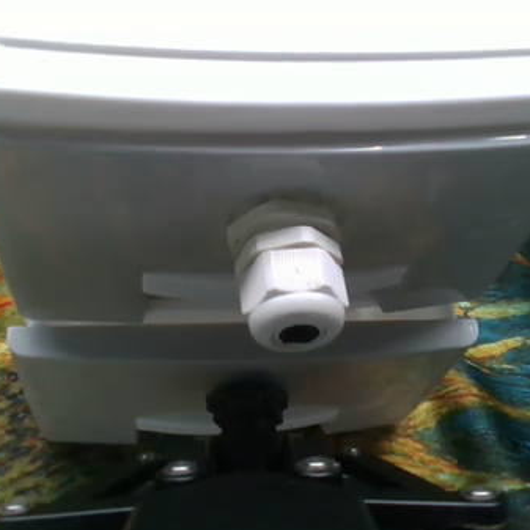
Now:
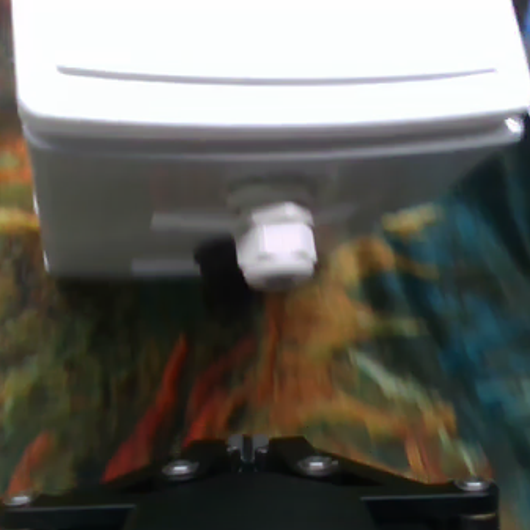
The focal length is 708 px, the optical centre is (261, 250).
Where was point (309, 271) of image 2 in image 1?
[336, 316]
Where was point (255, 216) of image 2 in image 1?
[261, 244]
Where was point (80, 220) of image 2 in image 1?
[54, 289]
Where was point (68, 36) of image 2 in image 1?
[16, 9]
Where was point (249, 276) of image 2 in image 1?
[254, 322]
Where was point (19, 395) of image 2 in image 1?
out of view
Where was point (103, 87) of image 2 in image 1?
[52, 58]
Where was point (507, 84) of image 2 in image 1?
out of view
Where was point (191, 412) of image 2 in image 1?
out of view
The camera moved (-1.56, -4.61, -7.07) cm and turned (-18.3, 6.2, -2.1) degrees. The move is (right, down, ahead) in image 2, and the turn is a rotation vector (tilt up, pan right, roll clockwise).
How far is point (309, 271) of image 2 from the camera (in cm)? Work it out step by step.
In image 1: (336, 316)
Lens distortion: small
Corrected for the turn = (336, 316) rotated by (18.3, -6.2, 2.1) degrees = (261, 88)
Disparity in y = 88 − 271 = -183 px
Pixels from centre = 88 − 250 = -162 px
Depth = (focal length × move down − pixels from centre × move ahead) / disparity = (708 × (-4.61) − (-162) × (-7.07)) / (-183) = (-3263.88 − 1145.34) / (-183) = -4409.22 / (-183) = 24.1 cm
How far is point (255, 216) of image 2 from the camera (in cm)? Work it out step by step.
In image 1: (261, 244)
Lens distortion: small
Corrected for the turn = (261, 244) rotated by (18.3, -6.2, 2.1) degrees = (186, 7)
Disparity in y = 7 − 216 = -209 px
Pixels from centre = 7 − 250 = -243 px
Depth = (focal length × move down − pixels from centre × move ahead) / disparity = (708 × (-4.61) − (-243) × (-7.07)) / (-209) = (-3263.88 − 1718.01) / (-209) = -4981.89 / (-209) = 23.8 cm
